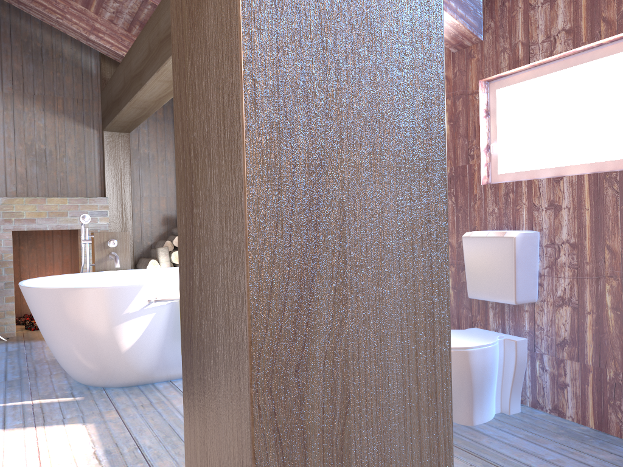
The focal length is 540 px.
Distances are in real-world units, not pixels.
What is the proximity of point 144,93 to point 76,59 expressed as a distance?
1.99m

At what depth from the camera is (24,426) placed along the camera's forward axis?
8.84 feet

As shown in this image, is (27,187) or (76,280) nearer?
(76,280)

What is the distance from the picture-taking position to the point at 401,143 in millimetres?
603

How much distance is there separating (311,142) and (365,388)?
10.6 inches

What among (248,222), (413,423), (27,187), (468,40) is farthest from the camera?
(27,187)

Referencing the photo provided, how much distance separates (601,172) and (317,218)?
2348mm

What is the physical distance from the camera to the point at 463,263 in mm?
3159

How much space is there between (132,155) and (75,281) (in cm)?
215

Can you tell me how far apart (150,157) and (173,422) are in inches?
148

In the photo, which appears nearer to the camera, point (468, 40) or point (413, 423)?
point (413, 423)

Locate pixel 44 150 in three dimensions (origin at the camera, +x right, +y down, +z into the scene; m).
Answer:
(-2.64, -0.82, 5.33)

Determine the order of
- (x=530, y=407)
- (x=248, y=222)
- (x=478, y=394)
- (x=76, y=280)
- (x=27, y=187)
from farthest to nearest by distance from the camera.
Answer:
(x=27, y=187), (x=76, y=280), (x=530, y=407), (x=478, y=394), (x=248, y=222)

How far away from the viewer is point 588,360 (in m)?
2.48

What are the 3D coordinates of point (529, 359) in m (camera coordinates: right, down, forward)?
(1.12, 0.65, 2.77)

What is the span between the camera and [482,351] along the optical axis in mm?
2495

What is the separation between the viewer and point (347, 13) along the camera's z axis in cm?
57

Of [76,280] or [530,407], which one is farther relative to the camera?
[76,280]

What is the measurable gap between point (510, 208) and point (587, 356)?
2.68 ft

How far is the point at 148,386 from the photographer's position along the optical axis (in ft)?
10.9

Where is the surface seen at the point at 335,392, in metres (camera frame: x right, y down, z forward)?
(0.03, 0.17, 0.56)

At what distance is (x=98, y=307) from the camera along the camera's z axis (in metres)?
3.06

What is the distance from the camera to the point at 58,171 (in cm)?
539
